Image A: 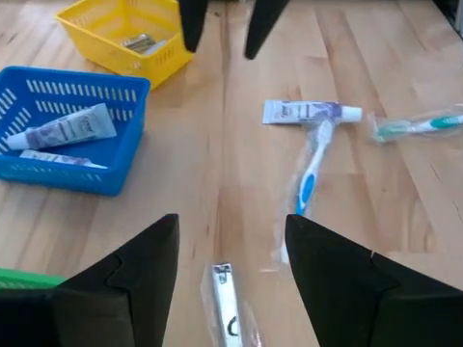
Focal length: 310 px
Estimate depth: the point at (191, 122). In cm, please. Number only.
34
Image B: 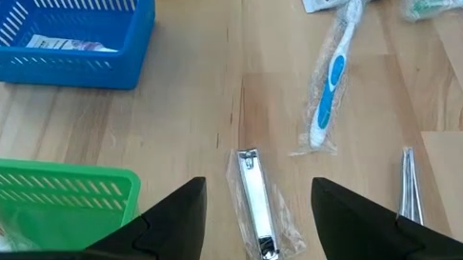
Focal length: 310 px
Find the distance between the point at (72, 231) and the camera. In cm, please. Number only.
21
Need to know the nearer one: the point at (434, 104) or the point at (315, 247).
point at (315, 247)
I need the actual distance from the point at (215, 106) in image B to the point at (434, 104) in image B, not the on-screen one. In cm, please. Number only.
18
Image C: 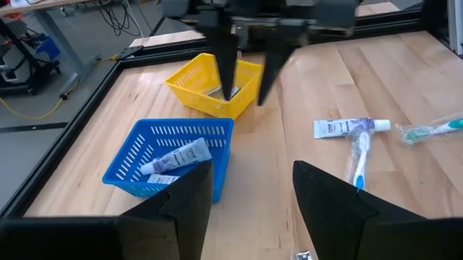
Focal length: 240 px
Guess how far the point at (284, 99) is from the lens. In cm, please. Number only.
43
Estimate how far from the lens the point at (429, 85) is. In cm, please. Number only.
39
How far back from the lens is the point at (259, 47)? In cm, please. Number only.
55
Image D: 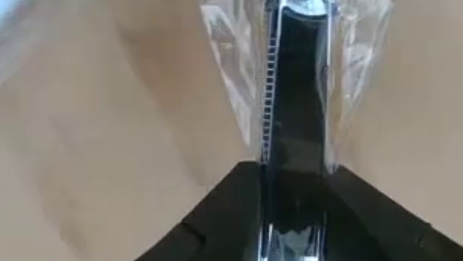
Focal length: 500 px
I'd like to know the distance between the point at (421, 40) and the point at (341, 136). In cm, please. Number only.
3
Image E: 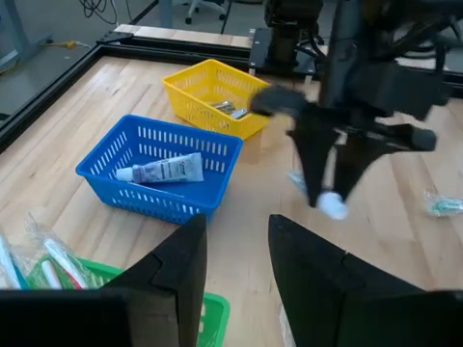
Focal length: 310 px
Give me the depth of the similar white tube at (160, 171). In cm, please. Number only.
36
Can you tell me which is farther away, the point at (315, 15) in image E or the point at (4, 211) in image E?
point at (315, 15) in image E
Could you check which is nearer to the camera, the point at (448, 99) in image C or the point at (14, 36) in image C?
point at (448, 99) in image C
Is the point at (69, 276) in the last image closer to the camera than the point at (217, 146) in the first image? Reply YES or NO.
YES.
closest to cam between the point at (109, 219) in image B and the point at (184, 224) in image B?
point at (184, 224) in image B
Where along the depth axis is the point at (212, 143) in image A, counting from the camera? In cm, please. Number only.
33
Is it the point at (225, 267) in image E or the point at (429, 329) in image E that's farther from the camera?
point at (225, 267) in image E
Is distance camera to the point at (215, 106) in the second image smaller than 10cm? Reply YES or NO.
NO.
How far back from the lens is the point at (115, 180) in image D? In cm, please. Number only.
15
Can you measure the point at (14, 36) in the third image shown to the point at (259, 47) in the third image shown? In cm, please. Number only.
282
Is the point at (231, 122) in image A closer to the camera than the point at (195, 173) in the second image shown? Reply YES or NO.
NO.
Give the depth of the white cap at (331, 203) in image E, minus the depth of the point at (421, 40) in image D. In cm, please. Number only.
17
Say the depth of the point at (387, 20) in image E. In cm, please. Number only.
25
